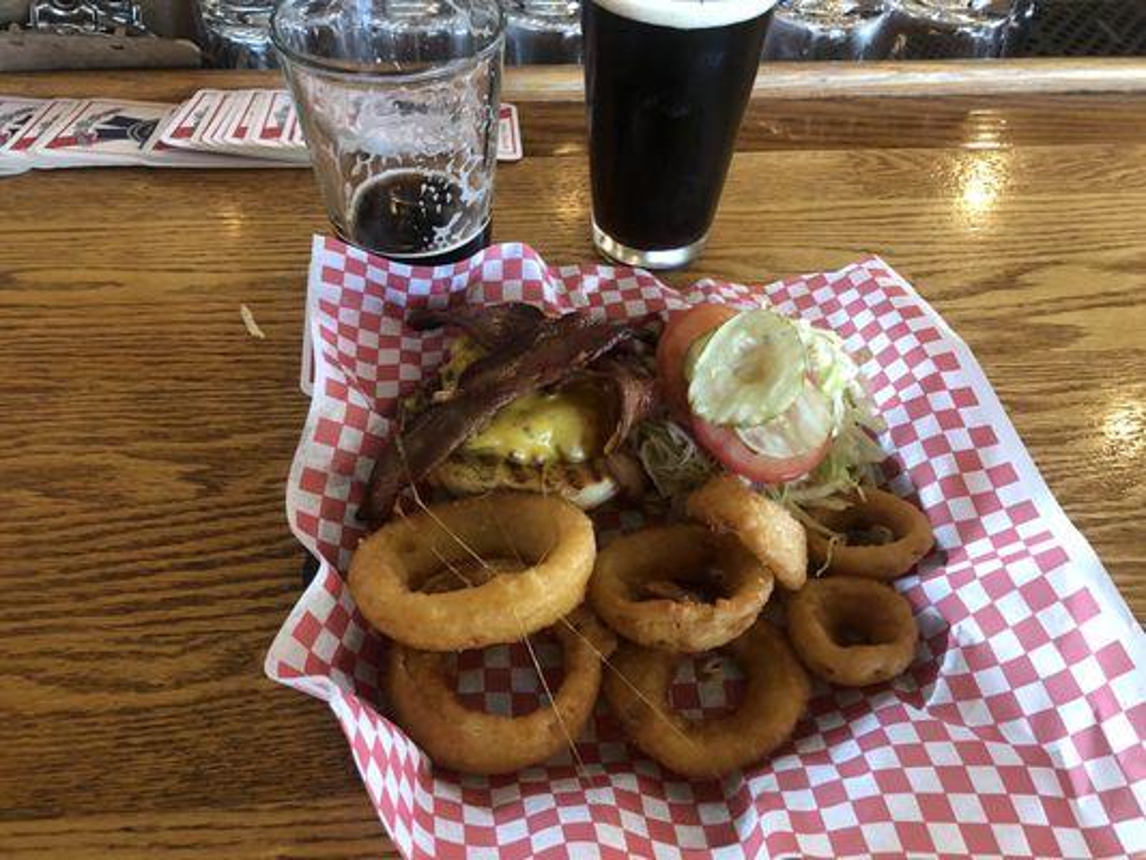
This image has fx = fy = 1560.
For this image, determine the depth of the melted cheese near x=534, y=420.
669 mm
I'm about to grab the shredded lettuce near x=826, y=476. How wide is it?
106 mm
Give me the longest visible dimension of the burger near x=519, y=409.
123 mm
